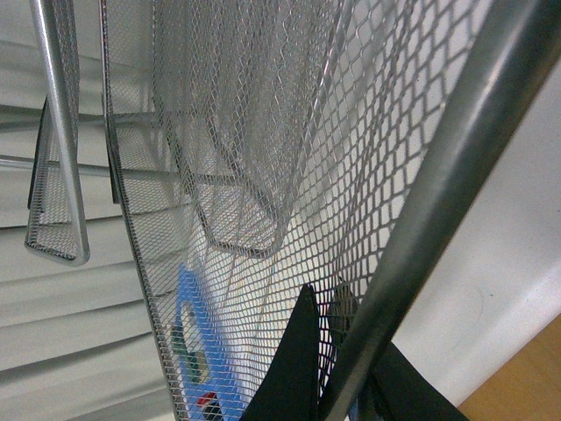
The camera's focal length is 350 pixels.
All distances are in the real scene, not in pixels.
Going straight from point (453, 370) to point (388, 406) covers 13.7 centimetres.
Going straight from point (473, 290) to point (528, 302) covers 2.2 centimetres.
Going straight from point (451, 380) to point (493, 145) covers 16.6 centimetres.
